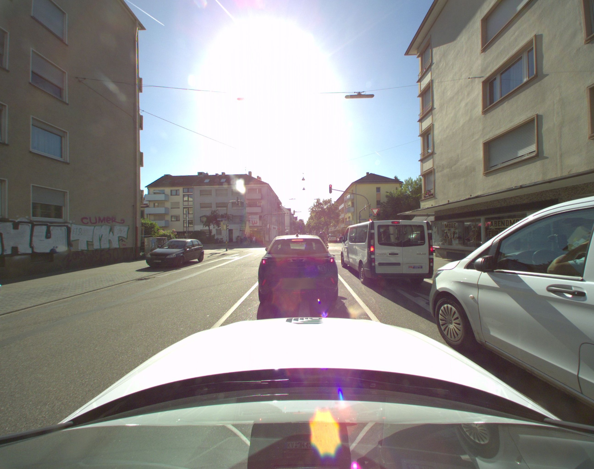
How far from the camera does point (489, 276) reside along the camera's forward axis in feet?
8.02

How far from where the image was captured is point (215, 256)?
17.5m

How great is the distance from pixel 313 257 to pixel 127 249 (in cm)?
1432

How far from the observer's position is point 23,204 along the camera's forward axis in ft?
28.4

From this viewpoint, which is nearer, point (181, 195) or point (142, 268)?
point (142, 268)

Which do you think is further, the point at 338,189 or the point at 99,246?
the point at 338,189

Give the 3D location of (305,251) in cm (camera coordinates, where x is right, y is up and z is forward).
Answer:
(9, -38, 470)

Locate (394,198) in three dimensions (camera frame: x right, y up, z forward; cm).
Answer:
(1662, 602, 3942)

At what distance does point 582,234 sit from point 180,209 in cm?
5412

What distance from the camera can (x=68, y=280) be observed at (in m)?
8.11

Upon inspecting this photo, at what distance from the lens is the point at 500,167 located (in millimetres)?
9182

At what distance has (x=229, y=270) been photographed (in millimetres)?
9983

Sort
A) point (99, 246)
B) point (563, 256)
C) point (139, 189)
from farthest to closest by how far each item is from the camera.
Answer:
1. point (139, 189)
2. point (99, 246)
3. point (563, 256)

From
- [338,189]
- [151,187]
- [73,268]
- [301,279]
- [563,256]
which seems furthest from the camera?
[151,187]

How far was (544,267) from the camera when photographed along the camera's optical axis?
1.95 m

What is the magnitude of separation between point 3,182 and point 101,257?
16.5 feet

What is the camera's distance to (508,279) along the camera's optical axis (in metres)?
2.21

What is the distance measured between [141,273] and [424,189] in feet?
56.0

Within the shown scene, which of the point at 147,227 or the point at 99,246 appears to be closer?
the point at 99,246

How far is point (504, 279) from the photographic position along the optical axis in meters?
2.26

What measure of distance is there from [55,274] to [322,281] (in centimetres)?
1144

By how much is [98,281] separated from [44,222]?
438 centimetres

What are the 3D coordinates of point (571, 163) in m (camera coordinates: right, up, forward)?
(8.25, 2.11, 6.79)
